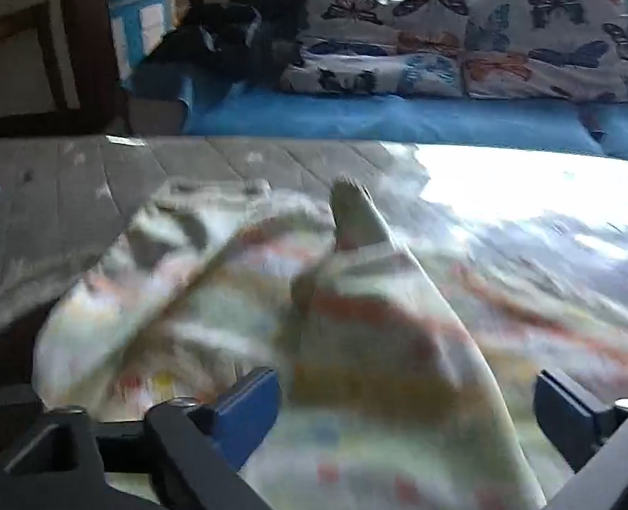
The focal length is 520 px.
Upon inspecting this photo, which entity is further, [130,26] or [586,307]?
[130,26]

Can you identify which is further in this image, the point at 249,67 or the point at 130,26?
the point at 130,26

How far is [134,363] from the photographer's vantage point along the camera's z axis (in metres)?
0.275

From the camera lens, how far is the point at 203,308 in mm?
313

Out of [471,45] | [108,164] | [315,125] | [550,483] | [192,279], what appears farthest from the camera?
[471,45]

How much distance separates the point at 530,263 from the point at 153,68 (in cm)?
135.1

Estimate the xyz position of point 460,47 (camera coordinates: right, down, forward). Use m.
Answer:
(0.468, -0.697, 1.585)

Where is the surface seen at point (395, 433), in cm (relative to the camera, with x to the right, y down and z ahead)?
(3.3, 7.6, 21.1)

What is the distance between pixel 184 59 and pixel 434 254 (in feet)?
4.250

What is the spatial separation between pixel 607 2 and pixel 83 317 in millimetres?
1764

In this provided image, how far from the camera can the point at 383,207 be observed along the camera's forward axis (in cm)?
38.6

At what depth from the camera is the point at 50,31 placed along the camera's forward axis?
2.308m

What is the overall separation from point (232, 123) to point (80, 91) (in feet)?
4.990

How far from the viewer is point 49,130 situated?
2.634 m

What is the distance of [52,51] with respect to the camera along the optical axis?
2.367 m

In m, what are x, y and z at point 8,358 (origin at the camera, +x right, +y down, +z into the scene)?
(-0.205, 0.066, 0.295)

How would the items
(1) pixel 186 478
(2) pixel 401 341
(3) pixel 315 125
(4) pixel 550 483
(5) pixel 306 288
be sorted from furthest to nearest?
1. (3) pixel 315 125
2. (5) pixel 306 288
3. (2) pixel 401 341
4. (4) pixel 550 483
5. (1) pixel 186 478

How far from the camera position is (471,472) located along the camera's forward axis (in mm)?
184

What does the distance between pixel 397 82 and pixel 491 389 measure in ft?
4.840

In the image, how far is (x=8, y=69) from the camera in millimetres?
2463

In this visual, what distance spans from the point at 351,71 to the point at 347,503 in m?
1.552

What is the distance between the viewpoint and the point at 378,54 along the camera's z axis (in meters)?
1.613

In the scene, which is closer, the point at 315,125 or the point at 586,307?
the point at 586,307
